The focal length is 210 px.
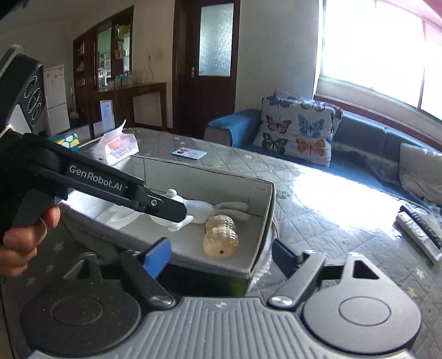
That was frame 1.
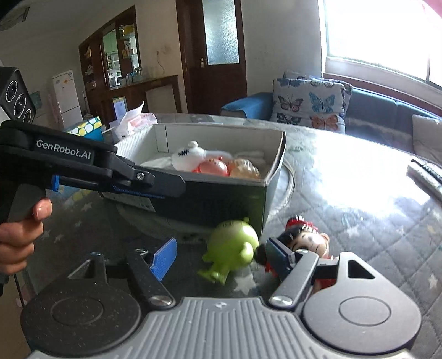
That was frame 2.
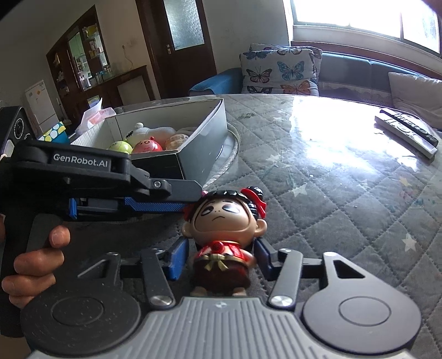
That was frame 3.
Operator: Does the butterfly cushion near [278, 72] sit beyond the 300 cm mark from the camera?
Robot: no
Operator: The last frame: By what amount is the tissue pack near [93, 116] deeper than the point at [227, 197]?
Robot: That's about 34 cm.
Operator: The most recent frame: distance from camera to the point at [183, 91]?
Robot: Depth: 232 cm.
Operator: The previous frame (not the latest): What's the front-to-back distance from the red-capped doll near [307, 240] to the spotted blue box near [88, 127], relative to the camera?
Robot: Around 31 cm, I think.
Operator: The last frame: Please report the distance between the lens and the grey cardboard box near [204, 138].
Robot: The camera is 24 cm from the grey cardboard box near [204, 138].
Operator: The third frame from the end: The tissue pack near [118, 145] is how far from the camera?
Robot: It's 48 cm away.
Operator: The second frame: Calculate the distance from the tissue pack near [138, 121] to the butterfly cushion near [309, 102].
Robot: Best guess: 130 cm.
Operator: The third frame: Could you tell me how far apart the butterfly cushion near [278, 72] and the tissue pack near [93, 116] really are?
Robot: 131 cm or so.
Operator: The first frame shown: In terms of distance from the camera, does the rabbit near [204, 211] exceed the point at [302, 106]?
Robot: no
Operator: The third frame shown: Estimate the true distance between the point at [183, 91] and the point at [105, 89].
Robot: About 96 cm, straight-line.
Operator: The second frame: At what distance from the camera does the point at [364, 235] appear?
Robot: It's roughly 21 cm from the lens.
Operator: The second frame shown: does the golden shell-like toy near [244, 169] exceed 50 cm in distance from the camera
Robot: no
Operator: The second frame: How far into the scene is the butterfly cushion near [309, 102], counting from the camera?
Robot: It's about 134 cm away.
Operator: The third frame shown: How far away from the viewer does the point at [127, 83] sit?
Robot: Roughly 227 cm.
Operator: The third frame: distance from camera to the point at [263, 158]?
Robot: 28 cm or so.
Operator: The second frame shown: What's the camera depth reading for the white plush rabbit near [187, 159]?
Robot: Roughly 31 cm from the viewpoint.
